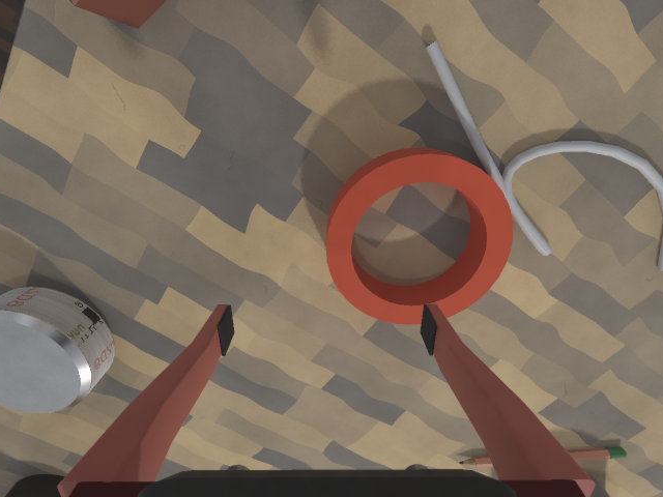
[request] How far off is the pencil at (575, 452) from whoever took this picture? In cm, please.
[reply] 29.0 cm.
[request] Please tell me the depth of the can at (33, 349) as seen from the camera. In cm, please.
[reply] 20.4 cm.
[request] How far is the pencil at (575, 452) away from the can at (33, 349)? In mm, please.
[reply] 417 mm.
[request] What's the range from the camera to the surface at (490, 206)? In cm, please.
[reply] 18.0 cm.
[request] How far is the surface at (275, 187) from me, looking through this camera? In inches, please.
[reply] 7.9 in.
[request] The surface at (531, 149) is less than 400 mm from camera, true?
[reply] Yes.
